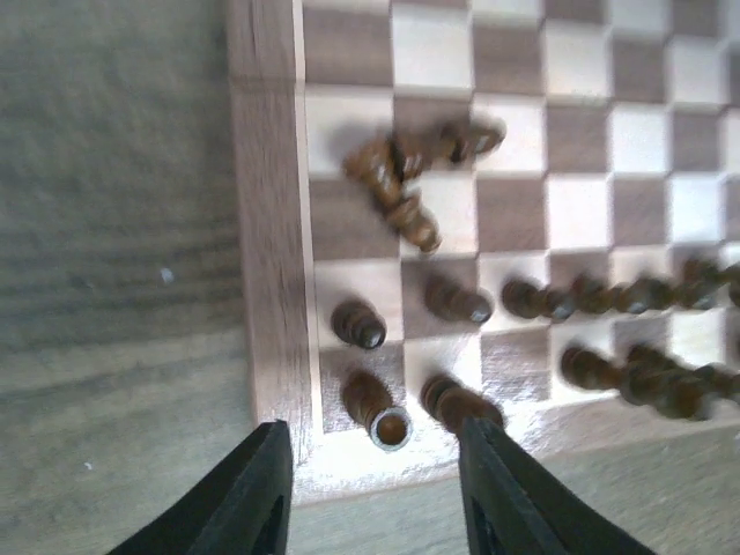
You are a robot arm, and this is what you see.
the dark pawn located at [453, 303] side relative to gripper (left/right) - right
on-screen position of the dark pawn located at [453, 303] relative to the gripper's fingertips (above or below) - above
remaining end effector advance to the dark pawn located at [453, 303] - 0.062 meters
